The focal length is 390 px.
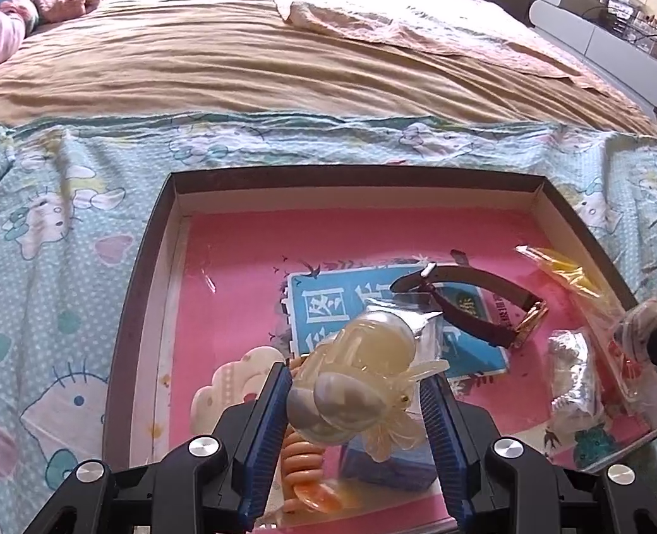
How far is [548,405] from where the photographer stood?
189mm

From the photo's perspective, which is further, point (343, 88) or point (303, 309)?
point (343, 88)

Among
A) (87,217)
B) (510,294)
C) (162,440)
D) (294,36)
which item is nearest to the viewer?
(162,440)

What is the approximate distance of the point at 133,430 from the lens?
149 mm

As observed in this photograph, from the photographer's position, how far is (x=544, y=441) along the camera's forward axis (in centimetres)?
17.3

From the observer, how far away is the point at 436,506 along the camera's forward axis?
15.0 centimetres

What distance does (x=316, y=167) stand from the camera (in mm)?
267

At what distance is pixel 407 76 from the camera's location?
19.67 inches

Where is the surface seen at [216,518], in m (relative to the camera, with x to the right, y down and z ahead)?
(-0.022, 0.048, 0.062)

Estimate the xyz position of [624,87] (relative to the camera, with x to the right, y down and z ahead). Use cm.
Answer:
(127.5, -81.1, 120.1)

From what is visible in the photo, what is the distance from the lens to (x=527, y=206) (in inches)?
12.09

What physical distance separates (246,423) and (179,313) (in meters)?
0.146

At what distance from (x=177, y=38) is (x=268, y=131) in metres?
0.432

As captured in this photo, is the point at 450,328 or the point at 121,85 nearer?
the point at 450,328

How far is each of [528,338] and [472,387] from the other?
0.189 feet

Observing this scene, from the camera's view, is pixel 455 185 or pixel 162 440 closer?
pixel 162 440

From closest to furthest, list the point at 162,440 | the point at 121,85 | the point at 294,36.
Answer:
the point at 162,440 < the point at 121,85 < the point at 294,36

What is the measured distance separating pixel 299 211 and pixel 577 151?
37.7 centimetres

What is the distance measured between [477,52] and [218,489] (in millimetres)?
792

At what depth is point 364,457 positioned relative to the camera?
0.470 ft

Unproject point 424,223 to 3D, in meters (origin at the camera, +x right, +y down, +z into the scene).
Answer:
(0.072, -0.033, 0.286)

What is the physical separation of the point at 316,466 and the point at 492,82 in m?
0.612

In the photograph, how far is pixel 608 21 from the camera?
1.392 metres
